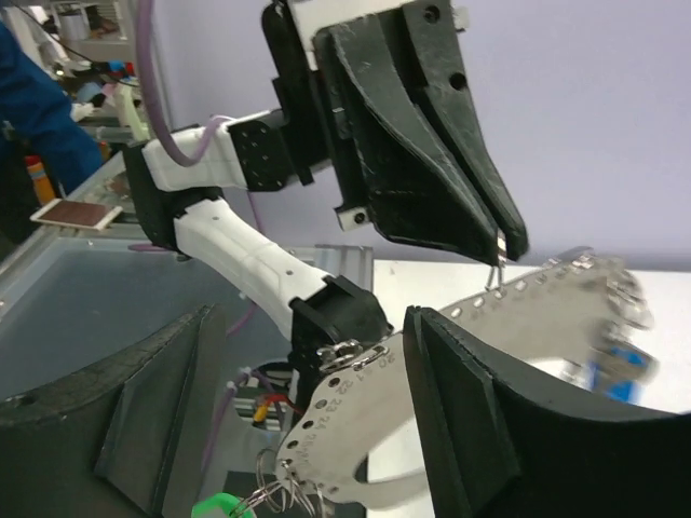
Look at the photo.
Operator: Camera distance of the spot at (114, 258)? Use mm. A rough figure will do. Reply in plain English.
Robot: Estimated at 731mm.
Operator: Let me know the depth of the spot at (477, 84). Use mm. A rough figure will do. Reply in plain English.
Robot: The spot at (477, 84) sits about 590mm away.
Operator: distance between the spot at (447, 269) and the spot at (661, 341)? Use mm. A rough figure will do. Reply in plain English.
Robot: I get 282mm.
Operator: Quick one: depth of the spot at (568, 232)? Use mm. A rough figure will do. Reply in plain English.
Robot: It's 711mm away.
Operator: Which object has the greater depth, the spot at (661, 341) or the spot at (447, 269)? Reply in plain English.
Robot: The spot at (447, 269) is the farther one.
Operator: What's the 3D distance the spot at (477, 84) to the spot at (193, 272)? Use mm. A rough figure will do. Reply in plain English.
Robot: Best guess: 476mm.
